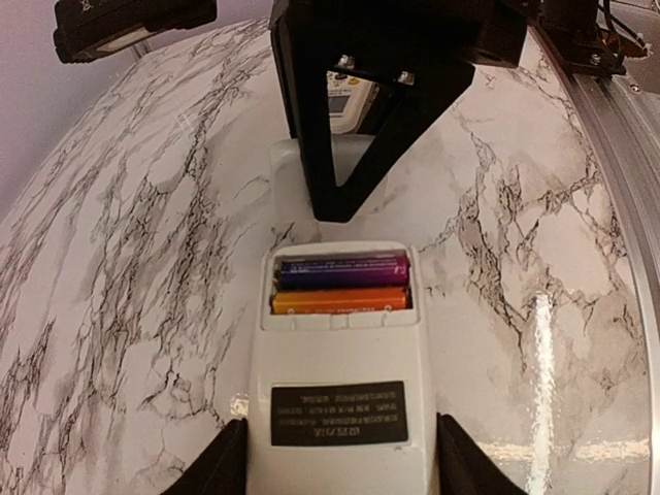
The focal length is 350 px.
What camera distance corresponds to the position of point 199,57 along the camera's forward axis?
44.3cm

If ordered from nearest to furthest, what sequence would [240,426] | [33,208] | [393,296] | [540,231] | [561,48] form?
[240,426]
[393,296]
[540,231]
[561,48]
[33,208]

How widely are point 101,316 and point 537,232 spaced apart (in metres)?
0.278

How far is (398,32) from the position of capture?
0.284 ft

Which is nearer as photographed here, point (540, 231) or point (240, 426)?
point (240, 426)

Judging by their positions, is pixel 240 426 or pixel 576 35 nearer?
pixel 240 426

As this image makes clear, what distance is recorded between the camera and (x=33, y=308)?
0.228m

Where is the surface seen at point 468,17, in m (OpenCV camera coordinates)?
(0.037, -0.066, 0.077)

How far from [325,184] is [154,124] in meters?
0.324

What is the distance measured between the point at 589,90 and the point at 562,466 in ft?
0.930

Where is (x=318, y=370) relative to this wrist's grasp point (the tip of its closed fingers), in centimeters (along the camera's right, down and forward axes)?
(-0.6, -2.1, 0.1)

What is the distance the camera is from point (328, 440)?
0.273 ft

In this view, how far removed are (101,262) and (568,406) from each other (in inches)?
12.29

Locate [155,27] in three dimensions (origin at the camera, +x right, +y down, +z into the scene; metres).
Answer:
(-0.055, -0.069, 0.080)

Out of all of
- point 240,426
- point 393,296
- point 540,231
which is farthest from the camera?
point 540,231

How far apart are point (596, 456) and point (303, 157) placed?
0.168 m

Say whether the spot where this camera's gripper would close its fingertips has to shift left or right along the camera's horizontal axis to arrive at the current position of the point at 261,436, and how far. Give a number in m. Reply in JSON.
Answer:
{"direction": "left", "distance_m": 0.022}

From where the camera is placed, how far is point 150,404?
0.522 feet

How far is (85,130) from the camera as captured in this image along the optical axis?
424 mm

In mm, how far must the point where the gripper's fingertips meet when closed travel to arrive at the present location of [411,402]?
24

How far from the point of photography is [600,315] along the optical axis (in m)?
0.132

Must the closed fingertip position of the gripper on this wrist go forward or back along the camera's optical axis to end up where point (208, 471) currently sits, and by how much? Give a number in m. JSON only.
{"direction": "back", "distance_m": 0.029}

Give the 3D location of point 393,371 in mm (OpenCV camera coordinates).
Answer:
(16, 32, 91)

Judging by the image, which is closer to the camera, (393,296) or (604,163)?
(393,296)

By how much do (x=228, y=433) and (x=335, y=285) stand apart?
0.190 feet

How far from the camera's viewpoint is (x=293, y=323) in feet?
0.341

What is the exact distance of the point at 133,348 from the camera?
18.2 centimetres
